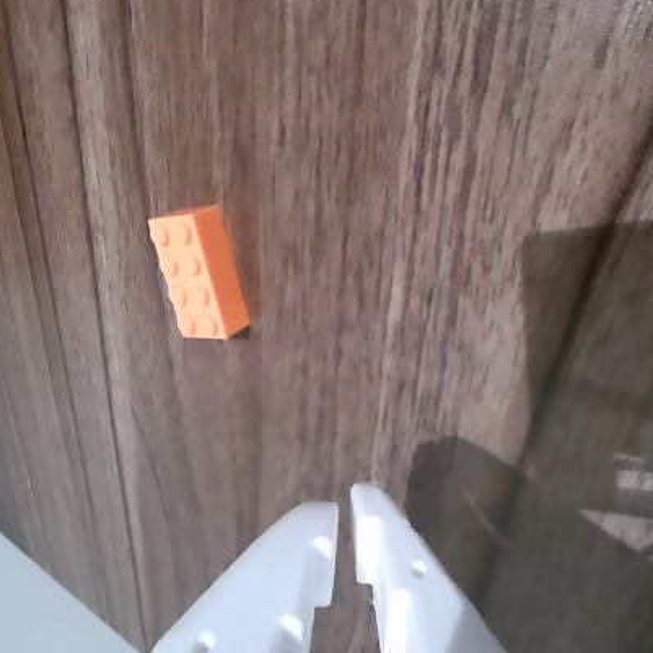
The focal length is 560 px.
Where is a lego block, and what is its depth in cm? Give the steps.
Position in the image: (199, 269)
Edges: (182, 210), (216, 337)
Size in the image = √((216 − 182)² + (337 − 210)²) = 131 px
Physical size ≈ 3.4 cm
Distance from the camera = focal length × physical size ÷ size in the image = 560 × 3.4 ÷ 131 = 14.5 cm
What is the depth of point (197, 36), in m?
0.14
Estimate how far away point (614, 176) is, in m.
0.09
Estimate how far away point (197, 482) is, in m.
0.20
